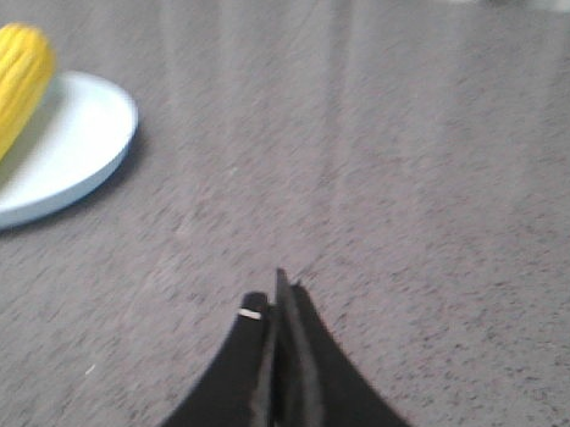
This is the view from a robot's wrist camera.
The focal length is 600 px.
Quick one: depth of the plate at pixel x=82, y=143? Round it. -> 43 cm.
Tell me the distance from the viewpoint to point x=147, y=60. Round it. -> 55 cm.
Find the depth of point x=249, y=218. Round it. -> 37 cm.
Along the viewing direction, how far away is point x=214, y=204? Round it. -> 38 cm.
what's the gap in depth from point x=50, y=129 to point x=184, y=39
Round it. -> 15 cm.
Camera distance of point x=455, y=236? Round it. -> 37 cm.
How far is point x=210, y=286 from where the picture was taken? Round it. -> 33 cm.
